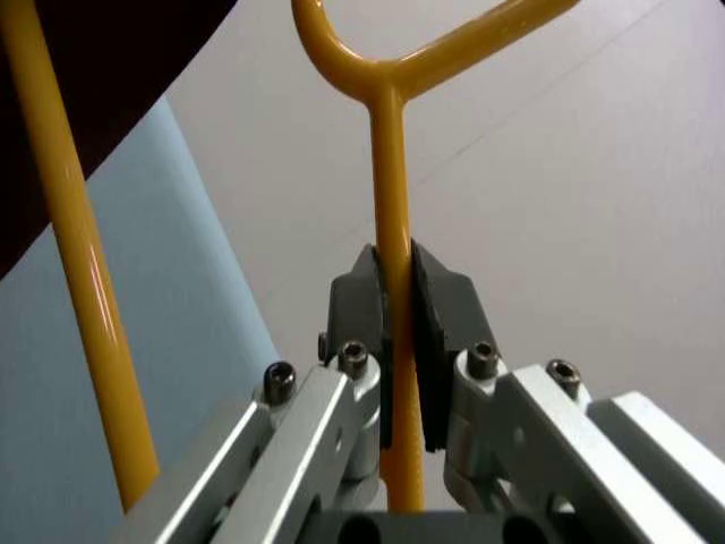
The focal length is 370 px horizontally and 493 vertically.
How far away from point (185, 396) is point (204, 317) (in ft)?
0.289

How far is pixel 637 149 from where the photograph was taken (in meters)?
0.597

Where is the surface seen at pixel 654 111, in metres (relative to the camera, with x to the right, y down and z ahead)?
(0.483, -0.200, 0.595)

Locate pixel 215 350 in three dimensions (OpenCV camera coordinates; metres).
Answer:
(-0.210, 0.083, 0.537)

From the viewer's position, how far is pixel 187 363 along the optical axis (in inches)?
20.62

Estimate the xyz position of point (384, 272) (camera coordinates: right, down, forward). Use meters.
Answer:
(0.009, -0.001, 0.129)

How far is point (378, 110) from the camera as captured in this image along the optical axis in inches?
5.25

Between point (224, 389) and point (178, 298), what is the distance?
0.127 m

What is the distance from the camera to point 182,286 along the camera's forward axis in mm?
557

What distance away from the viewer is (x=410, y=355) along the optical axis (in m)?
0.126

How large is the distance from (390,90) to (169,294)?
518mm

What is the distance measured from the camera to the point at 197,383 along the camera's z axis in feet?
1.700

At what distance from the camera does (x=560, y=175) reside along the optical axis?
0.614 metres

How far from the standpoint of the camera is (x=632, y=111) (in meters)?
0.599

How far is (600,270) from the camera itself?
0.611m
